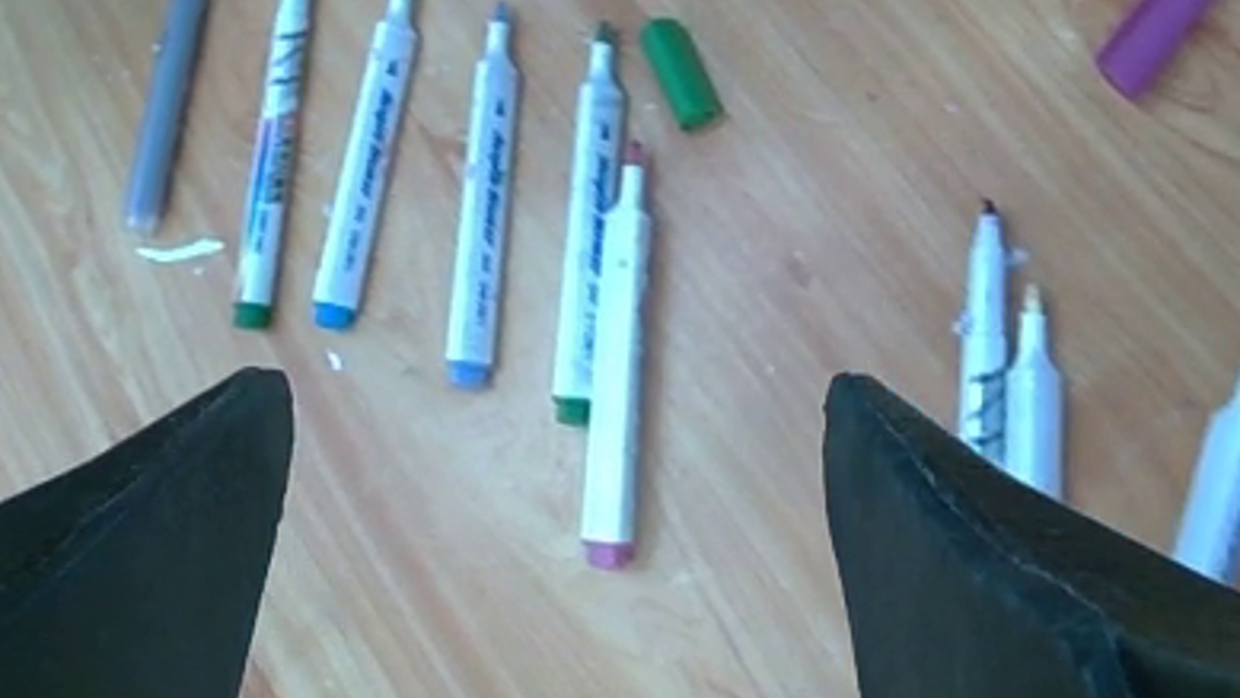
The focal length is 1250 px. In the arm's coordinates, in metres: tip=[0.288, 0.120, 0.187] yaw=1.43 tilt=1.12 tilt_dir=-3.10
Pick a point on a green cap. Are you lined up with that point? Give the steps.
Green cap: pixel (667, 46)
Spot straight below the gripper: (818, 468)
Error right in the image ≈ -0.036 m
Error up in the image ≈ 0.114 m
Image right, in the arm's axes = (cos(yaw), sin(yaw)) = (cos(1.43), sin(1.43)) = (0.140, 0.990)
Image up, in the arm's axes = (-sin(yaw), cos(yaw)) = (-0.990, 0.140)
Move = error right × image right + error up × image up = -0.036 × (0.140, 0.990) + 0.114 × (-0.990, 0.140) = (-0.118, -0.020) m
Target = tip + move = (0.288, 0.120) + (-0.118, -0.020) = (0.170, 0.100) m
Distance to move = √((-0.118)² + (-0.020)²) = 0.120 m
Lined up (within 0.02 m)? 0.120 ≥ 0.02, so no
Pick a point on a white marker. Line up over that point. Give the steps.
White marker: pixel (384, 90)
Spot straight below the gripper: (818, 468)
Error right in the image ≈ -0.125 m
Error up in the image ≈ 0.113 m
Image right, in the arm's axes = (cos(yaw), sin(yaw)) = (cos(1.43), sin(1.43)) = (0.140, 0.990)
Image up, in the arm's axes = (-sin(yaw), cos(yaw)) = (-0.990, 0.140)
Move = error right × image right + error up × image up = -0.125 × (0.140, 0.990) + 0.113 × (-0.990, 0.140) = (-0.129, -0.108) m
Target = tip + move = (0.288, 0.120) + (-0.129, -0.108) = (0.159, 0.012) m
Distance to move = √((-0.129)² + (-0.108)²) = 0.168 m
Lined up to begin with (within 0.02 m)? 0.168 ≥ 0.02, so no
